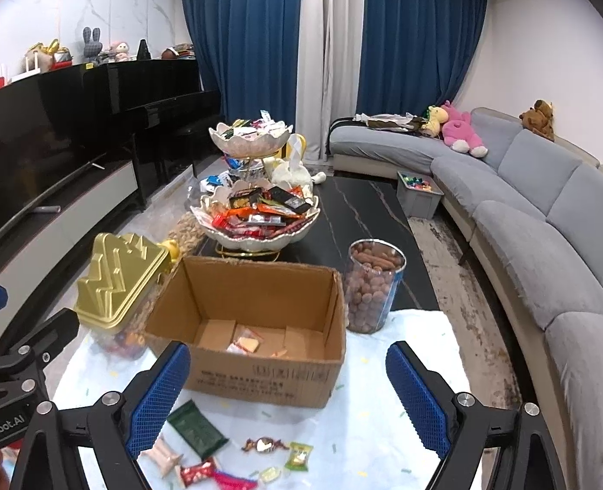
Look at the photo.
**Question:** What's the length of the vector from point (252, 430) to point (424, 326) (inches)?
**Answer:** approx. 14.2 inches

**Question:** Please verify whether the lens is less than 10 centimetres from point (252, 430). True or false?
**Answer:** false

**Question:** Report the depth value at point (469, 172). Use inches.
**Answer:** approx. 53.8 inches

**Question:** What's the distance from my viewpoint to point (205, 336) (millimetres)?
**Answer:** approx. 419 millimetres

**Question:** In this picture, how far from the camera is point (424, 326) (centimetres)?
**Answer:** approx. 46.2 centimetres

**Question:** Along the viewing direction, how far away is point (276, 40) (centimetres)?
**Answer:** approx. 192.9 centimetres

